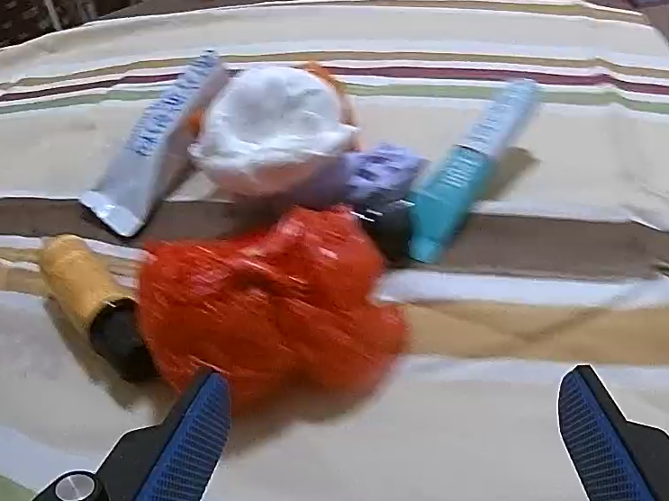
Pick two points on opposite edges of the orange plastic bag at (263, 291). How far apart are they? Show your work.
True size ≈ 5.2 cm
Edges: (249, 233), (291, 396)
Apparent size = √((291 - 249)² + (396 - 233)²) = 168 px
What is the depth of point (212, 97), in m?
0.243
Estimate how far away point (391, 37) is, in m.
0.339
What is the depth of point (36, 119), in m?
0.312
